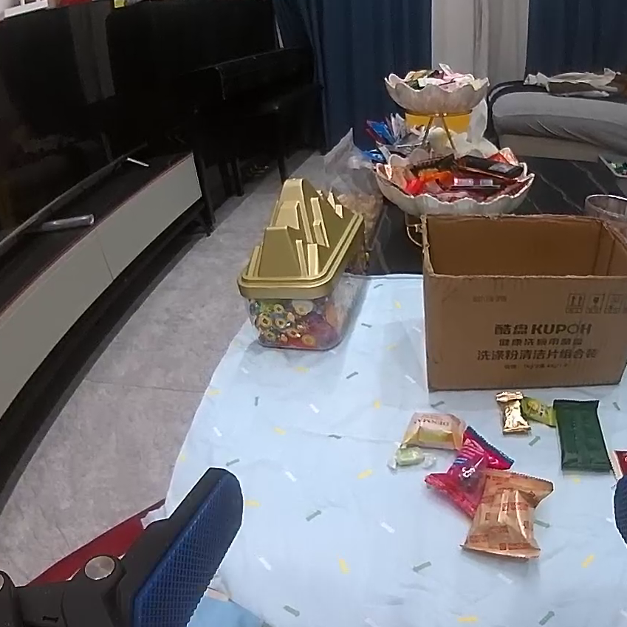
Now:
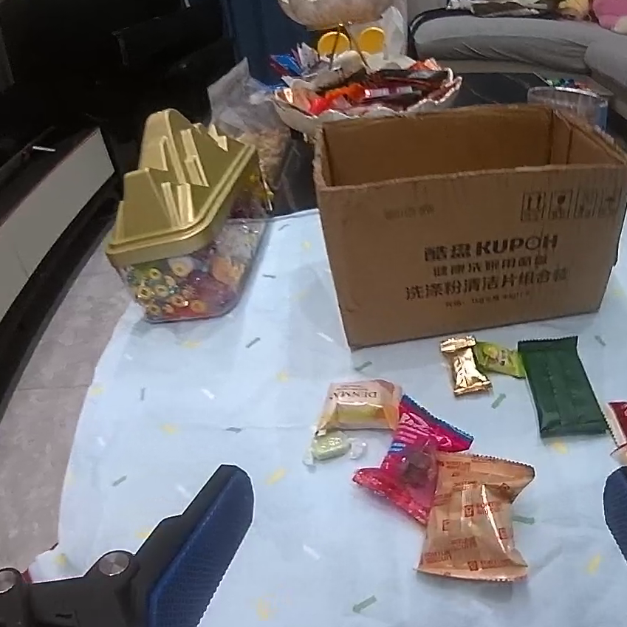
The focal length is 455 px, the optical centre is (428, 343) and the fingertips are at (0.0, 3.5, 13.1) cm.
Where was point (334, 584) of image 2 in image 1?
[400, 551]
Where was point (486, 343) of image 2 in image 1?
[530, 398]
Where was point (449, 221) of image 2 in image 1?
[515, 308]
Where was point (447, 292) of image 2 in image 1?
[507, 358]
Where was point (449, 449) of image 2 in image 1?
[496, 467]
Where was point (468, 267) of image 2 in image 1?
[524, 341]
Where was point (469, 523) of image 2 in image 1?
[504, 515]
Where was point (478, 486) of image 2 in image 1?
[514, 491]
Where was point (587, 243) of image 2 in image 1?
[612, 332]
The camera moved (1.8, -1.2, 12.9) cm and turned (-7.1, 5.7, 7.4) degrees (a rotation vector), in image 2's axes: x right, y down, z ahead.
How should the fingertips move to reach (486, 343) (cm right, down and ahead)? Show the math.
Match in image 1: (530, 398)
Lens distortion: too large to triangulate
Estimated depth ≈ 36.1 cm
Right of the camera = (x − centre x) × depth / focal length = (486 − 428) × 36.1 / 455 = 4.6 cm
Down from the camera = (y − centre y) × depth / focal length = (343 − 343) × 36.1 / 455 = 0.0 cm
Offset = (right, down, depth) − fingertips = (4.6, 0.0, 36.1) − (0.0, 3.5, 13.1) = (4.6, -3.5, 23.0) cm
Between the fingers? no
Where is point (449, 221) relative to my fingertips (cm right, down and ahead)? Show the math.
Match in image 1: (515, 308)
Lens distortion: too large to triangulate
Estimated depth ≈ 30.3 cm
Right of the camera ≈ 1.4 cm
Down from the camera ≈ -8.3 cm
Offset = (right, down, depth) − fingertips = (1.4, -8.3, 30.3) − (0.0, 3.5, 13.1) = (1.4, -11.8, 17.2) cm
Between the fingers? no
